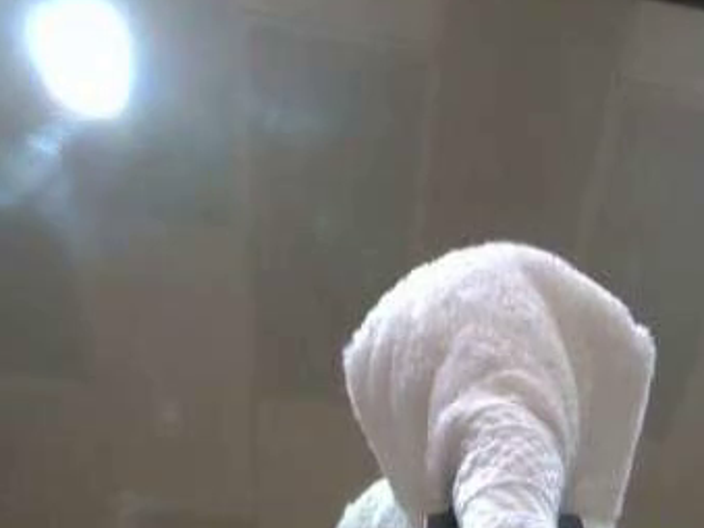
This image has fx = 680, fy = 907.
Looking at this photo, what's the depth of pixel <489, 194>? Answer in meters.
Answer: Roughly 0.979 meters.
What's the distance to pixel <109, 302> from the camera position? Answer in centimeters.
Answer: Approximately 111.0 centimeters.
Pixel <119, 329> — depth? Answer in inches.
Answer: Maybe 44.5 inches.
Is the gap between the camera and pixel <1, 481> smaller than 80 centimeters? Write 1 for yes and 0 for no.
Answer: 0
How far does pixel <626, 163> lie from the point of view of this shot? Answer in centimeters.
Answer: Roughly 94.0 centimeters.
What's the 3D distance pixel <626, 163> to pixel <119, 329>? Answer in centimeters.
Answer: Estimated: 80.6 centimeters.
